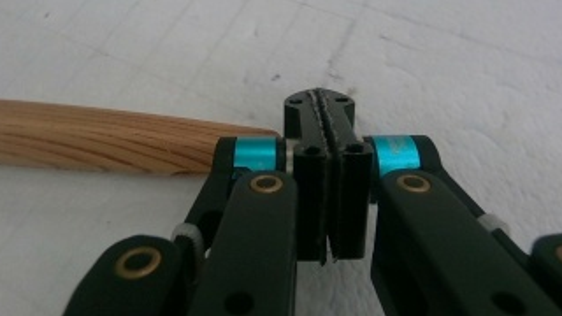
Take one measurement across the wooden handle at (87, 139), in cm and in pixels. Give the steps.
Physical size ~ 1.8 cm
Edge pixels: (85, 169), (90, 108)
Size in the image = sqrt((90 - 85)**2 + (169 - 108)**2) = 61 px
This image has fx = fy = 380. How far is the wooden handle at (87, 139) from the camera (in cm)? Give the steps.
Depth = focal length * physical size / size in the image = 380 * 1.8 / 61 = 11.2 cm
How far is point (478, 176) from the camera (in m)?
0.105
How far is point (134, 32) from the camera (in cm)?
13.8
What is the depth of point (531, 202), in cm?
10.1
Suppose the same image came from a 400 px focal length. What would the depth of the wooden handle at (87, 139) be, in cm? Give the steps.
Depth = focal length * physical size / size in the image = 400 * 1.8 / 61 = 11.8 cm
